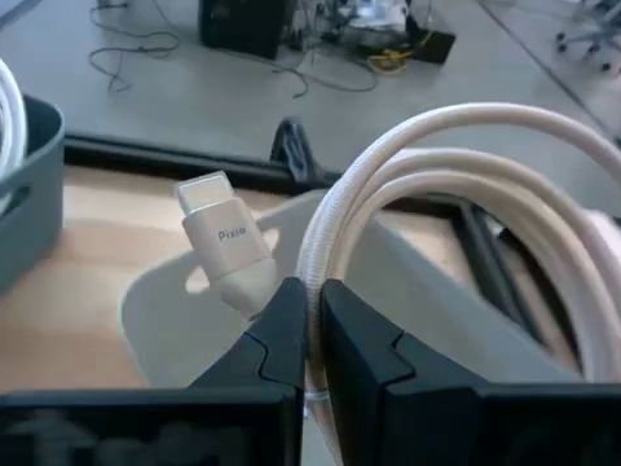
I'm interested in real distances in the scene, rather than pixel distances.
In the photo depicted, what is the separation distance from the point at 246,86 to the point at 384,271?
6.939ft

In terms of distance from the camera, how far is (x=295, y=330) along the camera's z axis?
7.7 centimetres

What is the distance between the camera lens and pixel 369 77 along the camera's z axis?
2.567 m

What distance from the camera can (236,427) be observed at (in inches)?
1.36

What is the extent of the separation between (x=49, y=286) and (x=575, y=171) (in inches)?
101.54

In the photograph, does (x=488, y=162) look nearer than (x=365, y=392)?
No

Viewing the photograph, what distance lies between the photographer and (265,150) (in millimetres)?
1813

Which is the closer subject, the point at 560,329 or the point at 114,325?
the point at 114,325

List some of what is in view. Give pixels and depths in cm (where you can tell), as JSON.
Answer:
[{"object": "plug", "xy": [220, 242], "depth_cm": 11.9}, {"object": "cream USB cable coil", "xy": [525, 209]}]

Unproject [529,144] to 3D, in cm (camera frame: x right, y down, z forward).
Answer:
(120.0, -48.7, 238.6)

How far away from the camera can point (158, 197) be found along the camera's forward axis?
1.016ft

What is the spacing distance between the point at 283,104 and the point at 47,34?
4.213 ft

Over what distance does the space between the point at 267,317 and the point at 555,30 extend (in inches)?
193.23

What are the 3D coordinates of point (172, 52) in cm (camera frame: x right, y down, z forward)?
(-75.3, -98.5, 224.1)

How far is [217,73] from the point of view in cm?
218.8

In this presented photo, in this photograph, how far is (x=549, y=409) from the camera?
1.44 inches

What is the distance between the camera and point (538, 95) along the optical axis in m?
2.908

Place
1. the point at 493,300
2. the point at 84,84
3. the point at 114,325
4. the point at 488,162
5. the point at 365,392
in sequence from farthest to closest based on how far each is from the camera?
the point at 84,84
the point at 493,300
the point at 114,325
the point at 488,162
the point at 365,392
